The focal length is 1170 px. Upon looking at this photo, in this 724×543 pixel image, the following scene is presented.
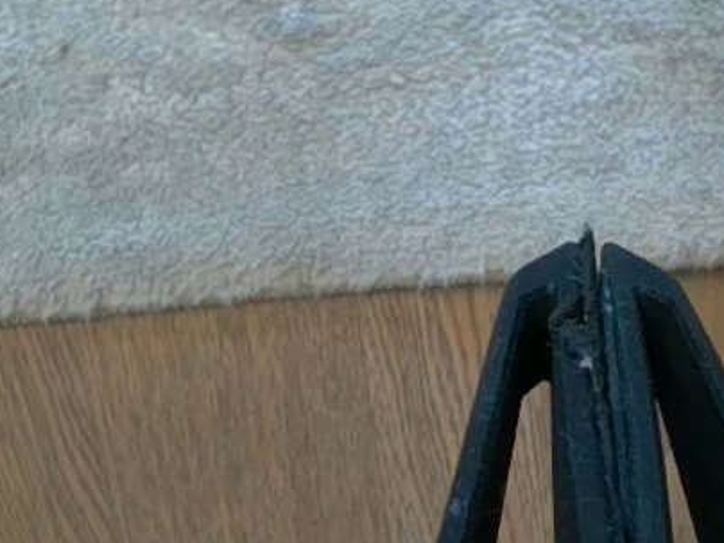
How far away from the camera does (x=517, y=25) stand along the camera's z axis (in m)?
0.47

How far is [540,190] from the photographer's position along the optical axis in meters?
0.48

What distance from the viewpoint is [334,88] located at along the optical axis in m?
0.49

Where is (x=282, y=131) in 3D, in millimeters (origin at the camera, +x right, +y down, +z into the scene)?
(-32, -57, 495)

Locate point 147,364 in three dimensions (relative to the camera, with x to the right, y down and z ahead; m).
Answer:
(-0.096, 0.044, 0.535)

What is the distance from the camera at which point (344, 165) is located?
0.49 m

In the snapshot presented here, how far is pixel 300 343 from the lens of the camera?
523 mm

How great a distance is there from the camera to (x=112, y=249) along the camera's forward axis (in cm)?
51.7

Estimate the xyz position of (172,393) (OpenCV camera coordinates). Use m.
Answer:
(-0.085, 0.057, 0.537)

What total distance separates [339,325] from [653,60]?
17.7cm

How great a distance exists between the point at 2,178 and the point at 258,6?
0.14m

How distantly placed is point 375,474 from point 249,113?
172 millimetres

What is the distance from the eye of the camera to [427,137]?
1.588ft

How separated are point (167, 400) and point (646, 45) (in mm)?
264

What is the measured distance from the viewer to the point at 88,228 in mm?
517

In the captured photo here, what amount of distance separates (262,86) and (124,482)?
0.651 feet

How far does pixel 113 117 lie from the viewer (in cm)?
50.4

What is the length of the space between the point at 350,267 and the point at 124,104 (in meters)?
0.12
